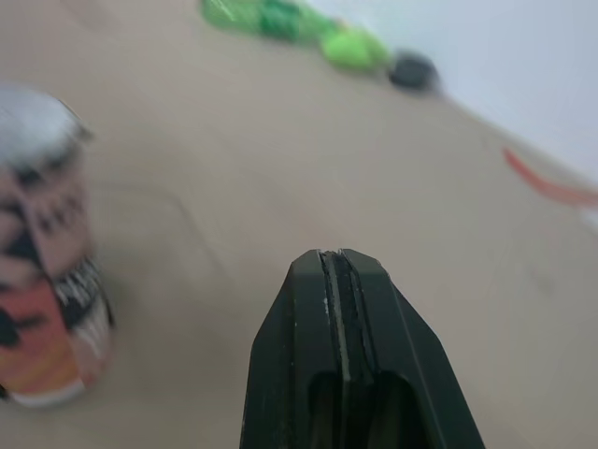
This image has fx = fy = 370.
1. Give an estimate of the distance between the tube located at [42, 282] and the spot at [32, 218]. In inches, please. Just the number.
1.3
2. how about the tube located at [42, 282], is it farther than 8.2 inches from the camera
no
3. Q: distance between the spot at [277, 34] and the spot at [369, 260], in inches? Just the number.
23.8
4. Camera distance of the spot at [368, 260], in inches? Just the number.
3.2
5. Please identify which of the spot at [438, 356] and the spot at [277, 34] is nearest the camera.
spot at [438, 356]
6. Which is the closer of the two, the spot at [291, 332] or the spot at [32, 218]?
spot at [291, 332]
